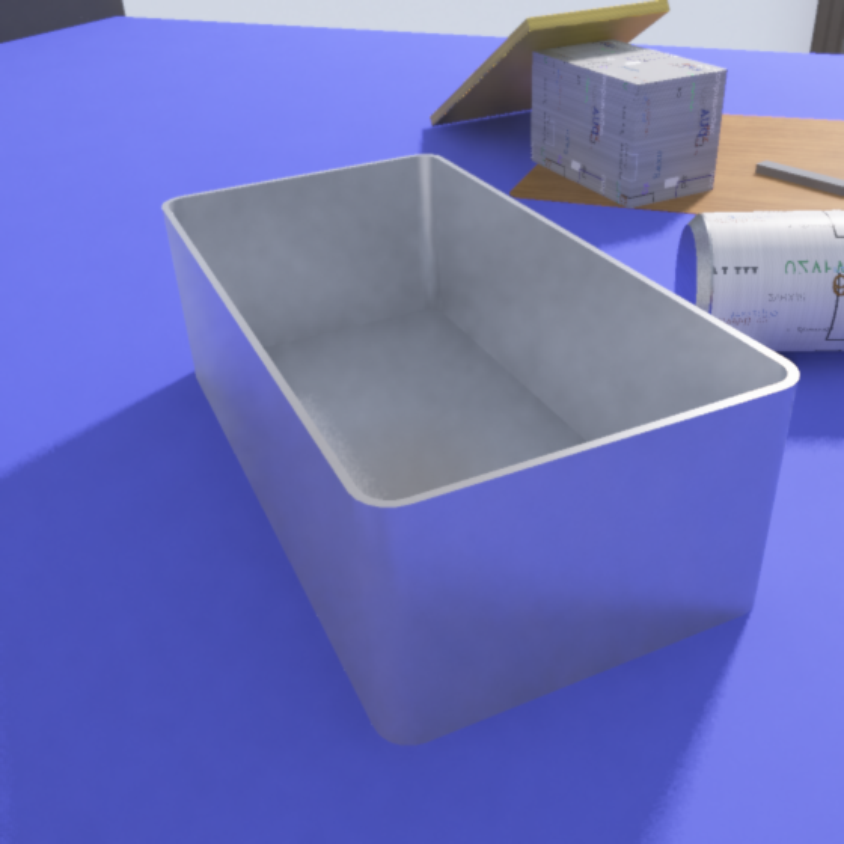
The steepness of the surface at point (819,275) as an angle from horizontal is 61 degrees.
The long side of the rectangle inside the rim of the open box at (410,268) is 0.206 m.
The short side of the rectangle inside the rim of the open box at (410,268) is 0.107 m.
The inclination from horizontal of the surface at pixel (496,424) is 0 degrees.
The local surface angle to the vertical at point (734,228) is 73 degrees.
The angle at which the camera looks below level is 32 degrees.
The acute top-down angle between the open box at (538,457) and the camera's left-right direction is 66 degrees.
